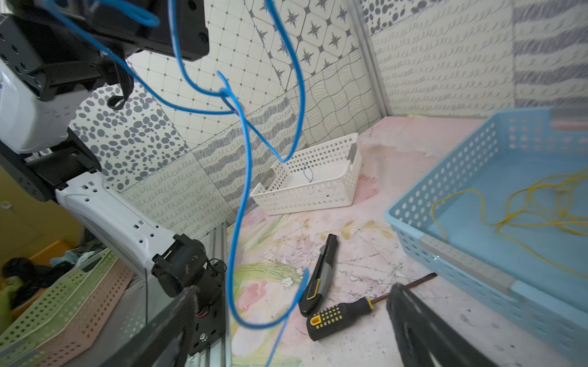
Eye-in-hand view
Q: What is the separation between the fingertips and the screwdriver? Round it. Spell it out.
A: Twenty-three centimetres
